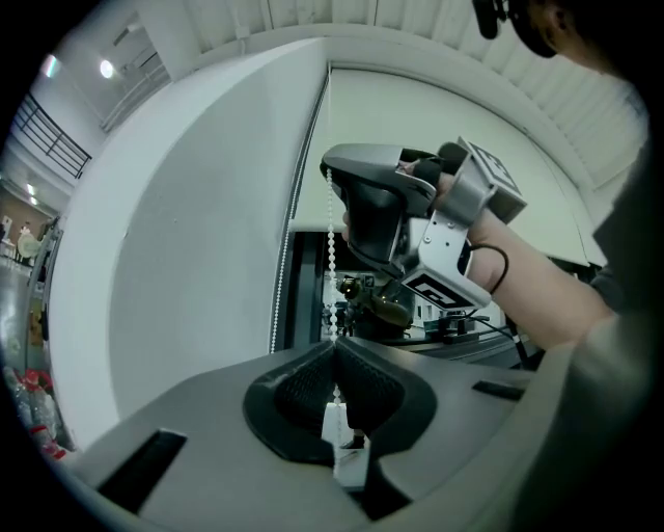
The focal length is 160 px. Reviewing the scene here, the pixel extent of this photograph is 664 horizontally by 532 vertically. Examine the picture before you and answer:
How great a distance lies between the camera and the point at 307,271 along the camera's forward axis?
30.8cm

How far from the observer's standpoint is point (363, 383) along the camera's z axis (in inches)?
2.92

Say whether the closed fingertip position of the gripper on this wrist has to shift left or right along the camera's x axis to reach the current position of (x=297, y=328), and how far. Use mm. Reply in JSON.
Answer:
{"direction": "left", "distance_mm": 72}

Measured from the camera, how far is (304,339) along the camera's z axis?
273 mm

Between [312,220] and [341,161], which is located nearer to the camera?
[341,161]

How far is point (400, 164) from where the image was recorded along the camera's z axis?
0.348 feet

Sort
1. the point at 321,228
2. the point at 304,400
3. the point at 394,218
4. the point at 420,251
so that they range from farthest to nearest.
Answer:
1. the point at 321,228
2. the point at 394,218
3. the point at 420,251
4. the point at 304,400

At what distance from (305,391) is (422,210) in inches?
5.94

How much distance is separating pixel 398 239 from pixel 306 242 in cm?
22.2

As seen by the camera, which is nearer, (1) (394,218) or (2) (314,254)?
(1) (394,218)

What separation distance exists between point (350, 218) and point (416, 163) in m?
0.077

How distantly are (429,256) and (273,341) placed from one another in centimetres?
26.3

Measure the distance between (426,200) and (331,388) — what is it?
15.9cm

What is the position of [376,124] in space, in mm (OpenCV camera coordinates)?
(125, -392, 340)

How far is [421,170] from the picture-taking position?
10.1 centimetres

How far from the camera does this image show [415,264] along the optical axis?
3.96 inches

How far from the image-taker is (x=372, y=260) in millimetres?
142

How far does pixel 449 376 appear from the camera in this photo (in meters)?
0.045

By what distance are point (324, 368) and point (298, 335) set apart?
20.8 centimetres

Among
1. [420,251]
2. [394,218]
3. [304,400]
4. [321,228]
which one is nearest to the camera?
[304,400]

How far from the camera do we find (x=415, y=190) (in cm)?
10.8

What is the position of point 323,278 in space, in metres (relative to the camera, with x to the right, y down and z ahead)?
(-0.017, 0.030, 0.325)

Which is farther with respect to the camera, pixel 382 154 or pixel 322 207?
pixel 322 207

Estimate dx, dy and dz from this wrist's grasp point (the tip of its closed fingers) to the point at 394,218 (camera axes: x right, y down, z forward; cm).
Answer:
(5.2, -9.7, 2.8)

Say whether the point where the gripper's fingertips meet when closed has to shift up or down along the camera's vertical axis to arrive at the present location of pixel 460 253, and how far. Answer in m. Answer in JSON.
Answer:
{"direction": "up", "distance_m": 0.062}

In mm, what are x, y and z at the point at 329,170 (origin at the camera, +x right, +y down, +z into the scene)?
(-2, -89, 136)

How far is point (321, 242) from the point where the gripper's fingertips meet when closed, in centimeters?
24.3
